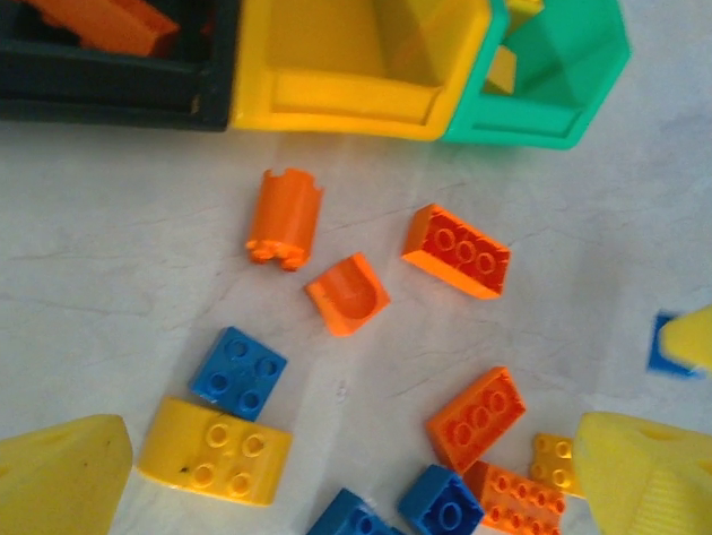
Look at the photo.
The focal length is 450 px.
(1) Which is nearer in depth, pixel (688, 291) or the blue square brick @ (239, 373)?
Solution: The blue square brick @ (239, 373)
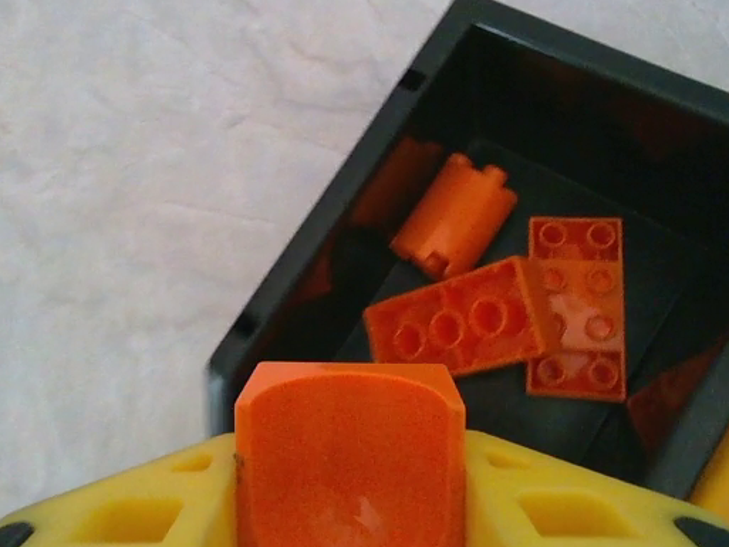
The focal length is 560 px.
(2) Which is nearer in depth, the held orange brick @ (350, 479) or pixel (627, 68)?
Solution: The held orange brick @ (350, 479)
